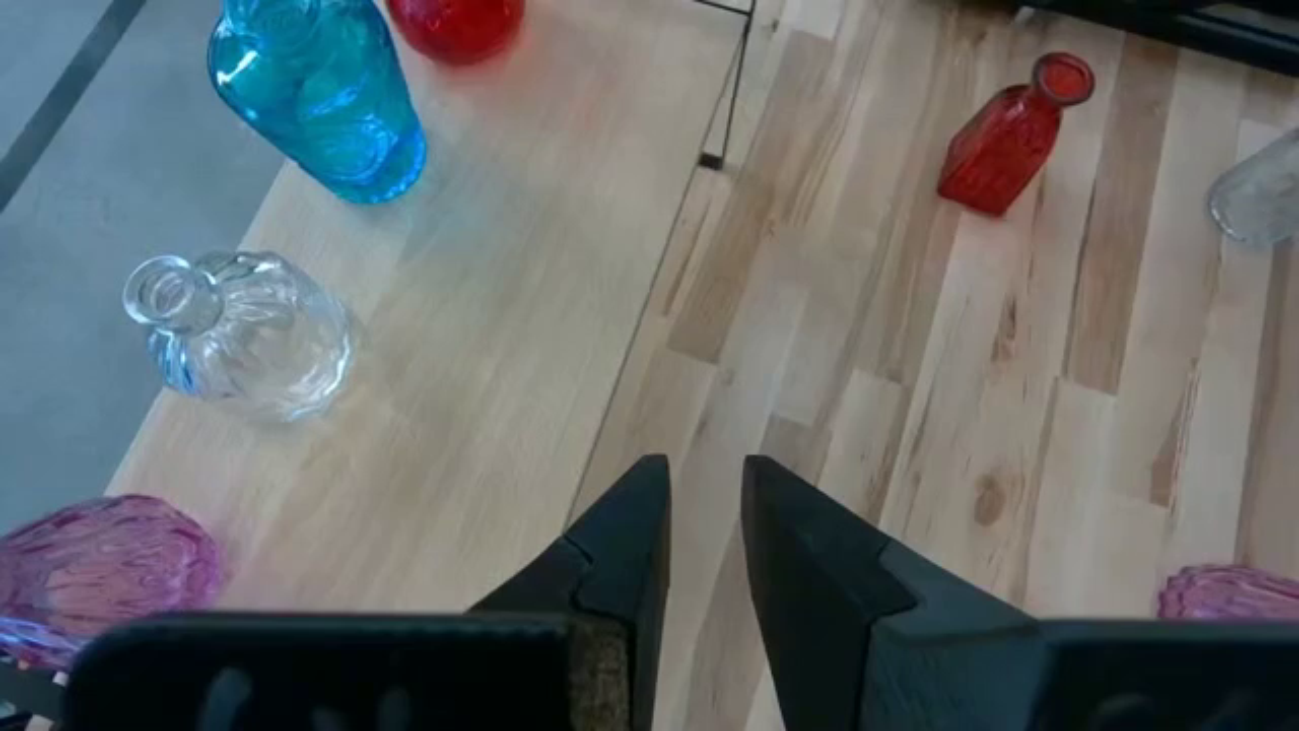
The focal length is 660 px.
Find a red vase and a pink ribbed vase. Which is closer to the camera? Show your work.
Red vase: at (1003, 143), depth ~ 43.1 cm
Pink ribbed vase: at (114, 559), depth ~ 22.9 cm
Depths: 22.9 < 43.1
Closer to the camera: pink ribbed vase
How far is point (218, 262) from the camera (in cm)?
25.7
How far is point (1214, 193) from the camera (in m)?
0.48
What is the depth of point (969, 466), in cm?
43.6
